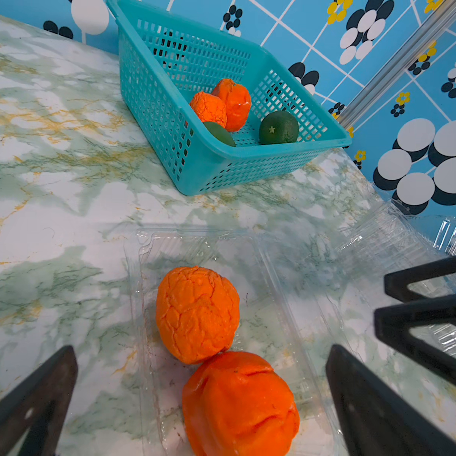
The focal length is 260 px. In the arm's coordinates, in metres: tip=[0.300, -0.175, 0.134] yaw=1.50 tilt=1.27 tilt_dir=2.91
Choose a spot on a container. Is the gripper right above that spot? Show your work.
Container: at (160, 249)
Going straight down, the gripper lands at: (115, 411)
Gap right in the image ≈ 0.018 m
Gap up in the image ≈ 0.131 m
Image right, in the arm's axes = (cos(yaw), sin(yaw)) = (cos(1.50), sin(1.50)) = (0.071, 0.997)
Image up, in the arm's axes = (-sin(yaw), cos(yaw)) = (-0.997, 0.071)
Move = gap right × image right + gap up × image up = 0.018 × (0.071, 0.997) + 0.131 × (-0.997, 0.071) = (-0.129, 0.027) m
Goal = tip + move = (0.300, -0.175) + (-0.129, 0.027) = (0.171, -0.148) m
Length of the move = √((-0.129)² + 0.027²) = 0.132 m
Lined up (within 0.02 m)? 0.132 ≥ 0.02, so no
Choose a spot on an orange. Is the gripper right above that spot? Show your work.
Orange: at (198, 301)
Going straight down, the gripper lands at: (115, 411)
Gap right in the image ≈ 0.035 m
Gap up in the image ≈ 0.057 m
Image right, in the arm's axes = (cos(yaw), sin(yaw)) = (cos(1.50), sin(1.50)) = (0.071, 0.997)
Image up, in the arm's axes = (-sin(yaw), cos(yaw)) = (-0.997, 0.071)
Move = gap right × image right + gap up × image up = 0.035 × (0.071, 0.997) + 0.057 × (-0.997, 0.071) = (-0.054, 0.039) m
Goal = tip + move = (0.300, -0.175) + (-0.054, 0.039) = (0.246, -0.136) m
Length of the move = √((-0.054)² + 0.039²) = 0.067 m
Lined up (within 0.02 m)? 0.067 ≥ 0.02, so no
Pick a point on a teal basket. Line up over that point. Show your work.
Teal basket: at (175, 56)
Going straight down, the gripper lands at: (115, 411)
Gap right in the image ≈ -0.015 m, ignoring height (the point only appears right of the landing spot because of the viewpoint)
Gap up in the image ≈ 0.429 m
Image right, in the arm's axes = (cos(yaw), sin(yaw)) = (cos(1.50), sin(1.50)) = (0.071, 0.997)
Image up, in the arm's axes = (-sin(yaw), cos(yaw)) = (-0.997, 0.071)
Move = gap right × image right + gap up × image up = -0.015 × (0.071, 0.997) + 0.429 × (-0.997, 0.071) = (-0.429, 0.016) m
Goal = tip + move = (0.300, -0.175) + (-0.429, 0.016) = (-0.129, -0.159) m
Length of the move = √((-0.429)² + 0.016²) = 0.429 m
Lined up to begin with (within 0.02 m)? 0.429 ≥ 0.02, so no
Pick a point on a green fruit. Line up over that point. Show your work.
Green fruit: at (279, 125)
Going straight down, the gripper lands at: (115, 411)
Gap right in the image ≈ 0.191 m
Gap up in the image ≈ 0.392 m
Image right, in the arm's axes = (cos(yaw), sin(yaw)) = (cos(1.50), sin(1.50)) = (0.071, 0.997)
Image up, in the arm's axes = (-sin(yaw), cos(yaw)) = (-0.997, 0.071)
Move = gap right × image right + gap up × image up = 0.191 × (0.071, 0.997) + 0.392 × (-0.997, 0.071) = (-0.377, 0.218) m
Goal = tip + move = (0.300, -0.175) + (-0.377, 0.218) = (-0.077, 0.043) m
Length of the move = √((-0.377)² + 0.218²) = 0.435 m
Lined up to begin with (within 0.02 m)? 0.435 ≥ 0.02, so no
